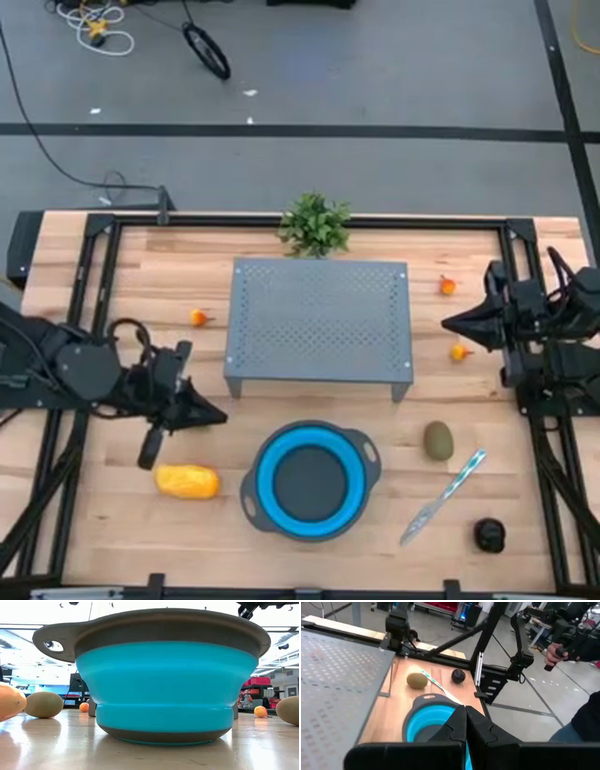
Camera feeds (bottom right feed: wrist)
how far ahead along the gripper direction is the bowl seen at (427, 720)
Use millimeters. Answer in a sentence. Moving straight along its axis, the tool tip reaches the level of the bowl seen at (427, 720) after 252 millimeters.
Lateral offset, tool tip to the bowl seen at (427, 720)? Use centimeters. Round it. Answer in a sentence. Centering the tool tip on the bowl seen at (427, 720) calls for a sideways translation of 7 centimeters to the left.
